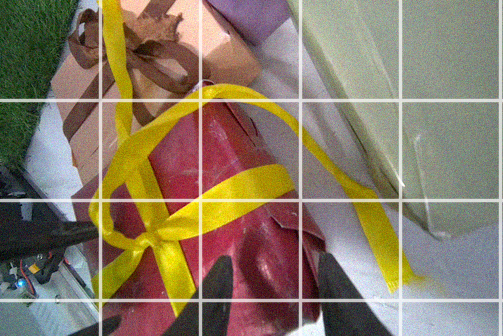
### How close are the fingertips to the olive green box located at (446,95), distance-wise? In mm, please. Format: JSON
{"answer_mm": 104}

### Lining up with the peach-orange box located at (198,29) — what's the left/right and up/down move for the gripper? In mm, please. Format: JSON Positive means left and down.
{"left_mm": 53, "down_mm": -91}

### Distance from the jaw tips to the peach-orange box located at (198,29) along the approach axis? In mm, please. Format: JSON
{"answer_mm": 99}

